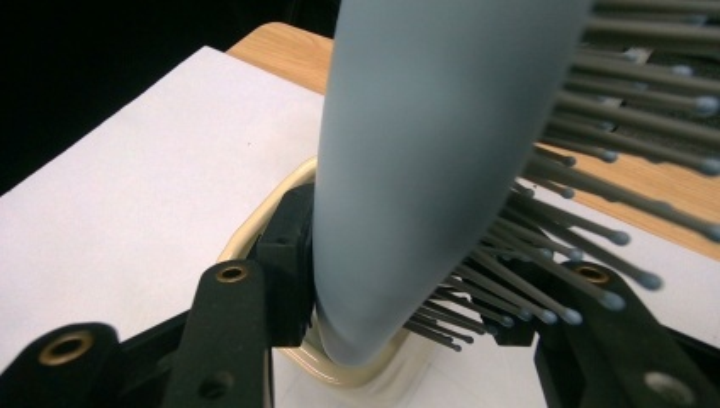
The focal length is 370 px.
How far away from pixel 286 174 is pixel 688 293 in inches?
11.21

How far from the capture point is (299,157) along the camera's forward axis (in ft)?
1.046

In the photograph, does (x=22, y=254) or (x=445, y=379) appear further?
(x=22, y=254)

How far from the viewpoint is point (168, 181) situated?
323 mm

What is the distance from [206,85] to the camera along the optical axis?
392 millimetres

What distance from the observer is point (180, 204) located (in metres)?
0.307

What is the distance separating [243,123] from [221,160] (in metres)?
0.047

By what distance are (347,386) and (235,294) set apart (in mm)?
157

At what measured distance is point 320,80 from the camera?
40.7 centimetres

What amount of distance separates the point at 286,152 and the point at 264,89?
9.5 cm

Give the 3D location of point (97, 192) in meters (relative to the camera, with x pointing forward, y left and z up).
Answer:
(0.326, 0.233, 0.010)

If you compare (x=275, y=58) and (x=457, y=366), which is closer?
(x=457, y=366)

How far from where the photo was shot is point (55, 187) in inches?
13.25

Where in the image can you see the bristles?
[564,276]

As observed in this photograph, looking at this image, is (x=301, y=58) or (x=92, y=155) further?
(x=301, y=58)

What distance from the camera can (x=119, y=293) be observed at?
0.879 ft

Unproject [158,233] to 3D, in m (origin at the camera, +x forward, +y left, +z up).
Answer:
(0.293, 0.160, -0.024)

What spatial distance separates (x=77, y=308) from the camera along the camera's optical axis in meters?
0.266
